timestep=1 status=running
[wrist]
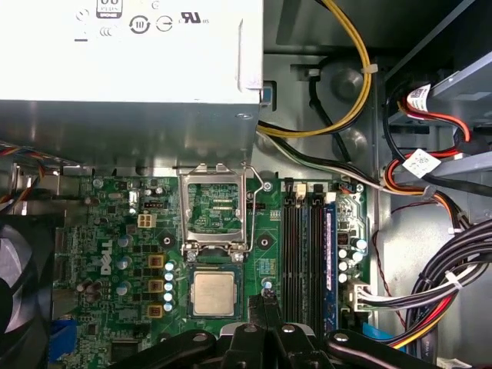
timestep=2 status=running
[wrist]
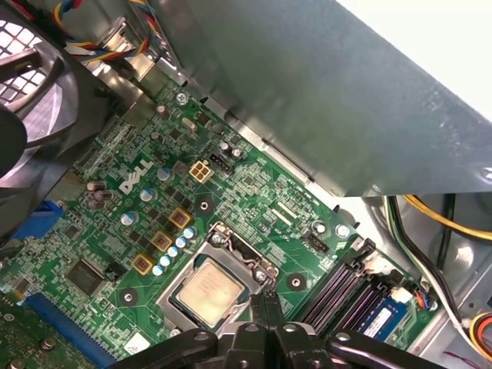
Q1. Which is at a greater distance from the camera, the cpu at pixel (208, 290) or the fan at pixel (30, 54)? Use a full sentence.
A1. As for the cpu at pixel (208, 290) and the fan at pixel (30, 54), the farther away is the cpu.

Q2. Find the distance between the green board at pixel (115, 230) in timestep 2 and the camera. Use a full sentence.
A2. The camera depth at the green board at pixel (115, 230) in timestep 2 is 7.6 inches.

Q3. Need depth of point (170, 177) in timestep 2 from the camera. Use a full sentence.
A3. Measured from the camera, point (170, 177) in timestep 2 is 7.7 inches away.

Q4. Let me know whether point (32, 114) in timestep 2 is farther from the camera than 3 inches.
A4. Yes

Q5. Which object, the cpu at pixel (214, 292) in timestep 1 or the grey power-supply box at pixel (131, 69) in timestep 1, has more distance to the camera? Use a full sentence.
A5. Checking the cpu at pixel (214, 292) in timestep 1 against the grey power-supply box at pixel (131, 69) in timestep 1, the farther from the camera turns out to be the cpu.

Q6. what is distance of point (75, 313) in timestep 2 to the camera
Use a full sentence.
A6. The distance between the lens and point (75, 313) in timestep 2 is 7.5 inches.

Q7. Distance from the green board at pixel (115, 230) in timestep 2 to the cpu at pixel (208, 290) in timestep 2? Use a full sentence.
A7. The Euclidean distance from the cpu at pixel (208, 290) in timestep 2 to the green board at pixel (115, 230) in timestep 2 measures 2.8 inches.

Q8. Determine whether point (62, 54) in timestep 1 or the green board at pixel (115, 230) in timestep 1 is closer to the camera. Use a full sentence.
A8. Of point (62, 54) in timestep 1 and the green board at pixel (115, 230) in timestep 1, the one in front from the camera's view is point (62, 54) in timestep 1.

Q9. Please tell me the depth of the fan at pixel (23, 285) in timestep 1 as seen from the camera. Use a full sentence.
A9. The fan at pixel (23, 285) in timestep 1 appears at a camera distance of 6.9 inches.

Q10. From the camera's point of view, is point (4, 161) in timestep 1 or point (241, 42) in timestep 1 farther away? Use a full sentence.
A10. For point (241, 42) in timestep 1 versus point (4, 161) in timestep 1, the deeper object is point (4, 161) in timestep 1.

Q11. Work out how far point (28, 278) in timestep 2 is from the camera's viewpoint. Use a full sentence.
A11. The estimated depth of point (28, 278) in timestep 2 from the camera is 7.6 inches.

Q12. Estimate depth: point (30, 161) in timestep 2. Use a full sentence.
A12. From where the picture was taken, point (30, 161) in timestep 2 is about 5.6 inches away.

